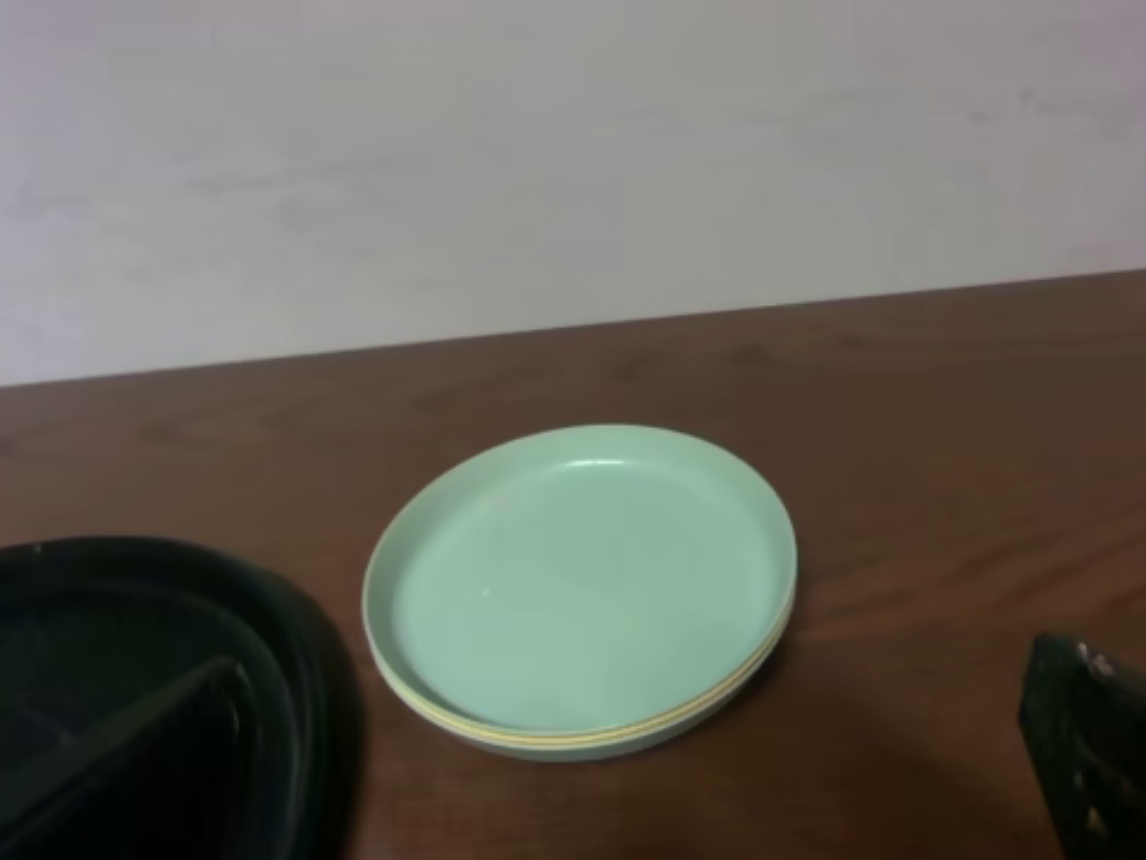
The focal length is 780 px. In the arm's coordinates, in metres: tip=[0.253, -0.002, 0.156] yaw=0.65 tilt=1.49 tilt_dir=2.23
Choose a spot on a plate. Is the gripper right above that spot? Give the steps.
Plate: pixel (578, 584)
Where the gripper would land: below the image
Offset right in the image ≈ -0.034 m
Offset up in the image ≈ 0.199 m
Image right, in the arm's axes = (cos(yaw), sin(yaw)) = (cos(0.65), sin(0.65)) = (0.796, 0.605)
Image up, in the arm's axes = (-sin(yaw), cos(yaw)) = (-0.605, 0.796)
Move = offset right · image right + offset up · image up = -0.034 · (0.796, 0.605) + 0.199 · (-0.605, 0.796) = (-0.147, 0.138) m
Target = tip + move = (0.253, -0.002) + (-0.147, 0.138) = (0.106, 0.136) m
Length of the move = √((-0.147)² + 0.138²) = 0.202 m
Lined up (within 0.02 m)? 0.202 ≥ 0.02, so no
